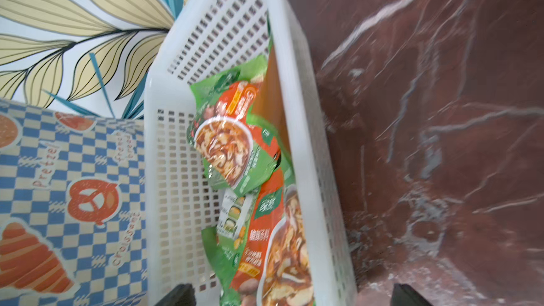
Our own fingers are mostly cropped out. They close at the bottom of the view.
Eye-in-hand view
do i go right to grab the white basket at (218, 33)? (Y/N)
N
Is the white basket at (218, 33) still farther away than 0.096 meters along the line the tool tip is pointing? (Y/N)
Y
